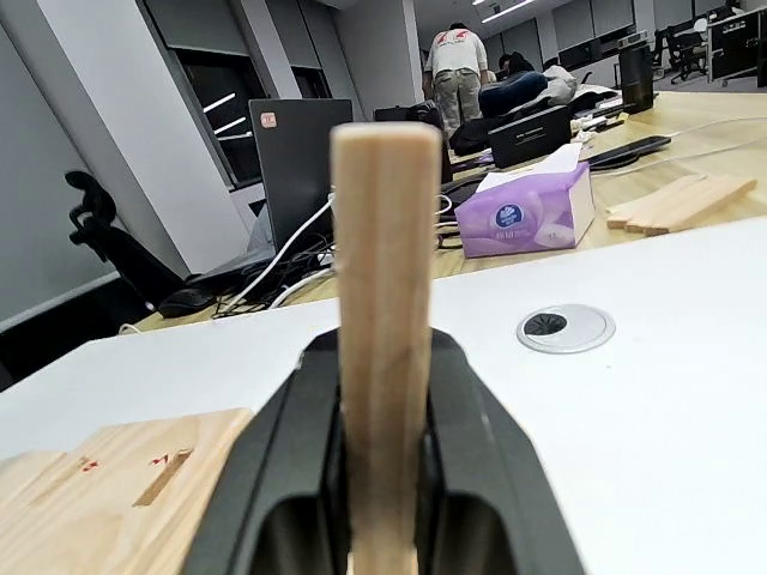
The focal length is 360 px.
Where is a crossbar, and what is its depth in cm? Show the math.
Location: (384, 300)
Opposite edges: (339, 348), (429, 348)
Size in the image = 429 − 339 = 90 px
Actual size ≈ 1.5 cm
Depth = focal length × actual size ÷ size in the image = 360 × 1.5 ÷ 90 = 6.0 cm
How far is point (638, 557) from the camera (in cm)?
11.9
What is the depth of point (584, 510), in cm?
13.8
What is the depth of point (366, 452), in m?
0.066
